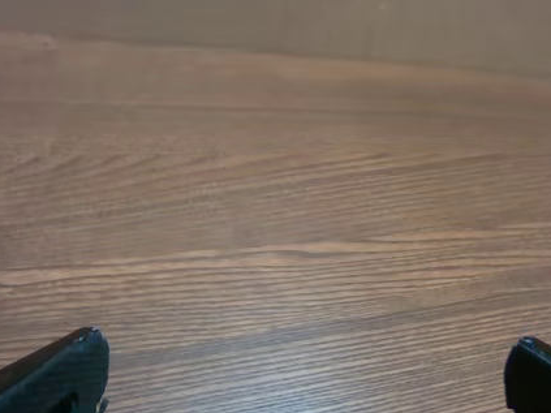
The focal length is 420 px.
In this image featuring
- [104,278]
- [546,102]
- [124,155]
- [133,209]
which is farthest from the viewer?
[546,102]

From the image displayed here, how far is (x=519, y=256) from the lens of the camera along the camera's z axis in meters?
0.362

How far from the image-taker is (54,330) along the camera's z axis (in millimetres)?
252

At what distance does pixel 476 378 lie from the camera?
0.264m

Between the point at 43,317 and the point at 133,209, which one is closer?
the point at 43,317

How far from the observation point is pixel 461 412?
0.246 meters

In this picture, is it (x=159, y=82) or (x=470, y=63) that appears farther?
(x=470, y=63)

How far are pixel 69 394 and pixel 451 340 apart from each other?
26.2cm

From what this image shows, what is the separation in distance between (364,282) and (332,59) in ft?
1.389

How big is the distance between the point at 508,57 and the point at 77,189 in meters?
0.732

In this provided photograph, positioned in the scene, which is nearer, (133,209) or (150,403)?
(150,403)

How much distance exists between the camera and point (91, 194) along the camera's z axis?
13.32 inches

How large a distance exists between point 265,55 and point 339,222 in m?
0.338

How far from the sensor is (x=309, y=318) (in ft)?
0.926

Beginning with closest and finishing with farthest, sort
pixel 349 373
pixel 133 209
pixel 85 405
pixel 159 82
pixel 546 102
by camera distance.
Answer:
pixel 85 405 < pixel 349 373 < pixel 133 209 < pixel 159 82 < pixel 546 102

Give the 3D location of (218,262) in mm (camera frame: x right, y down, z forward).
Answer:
(-40, 40, 307)

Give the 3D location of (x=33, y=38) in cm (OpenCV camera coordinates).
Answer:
(-28.5, -19.9, 52.0)

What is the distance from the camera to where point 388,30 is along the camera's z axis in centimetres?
63.8

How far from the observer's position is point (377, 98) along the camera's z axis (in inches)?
21.85

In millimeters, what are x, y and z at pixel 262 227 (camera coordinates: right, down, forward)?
(-10, 17, 340)

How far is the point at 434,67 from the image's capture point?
2.248ft

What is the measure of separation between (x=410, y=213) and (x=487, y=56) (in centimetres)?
49.2

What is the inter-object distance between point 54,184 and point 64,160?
3.1 centimetres
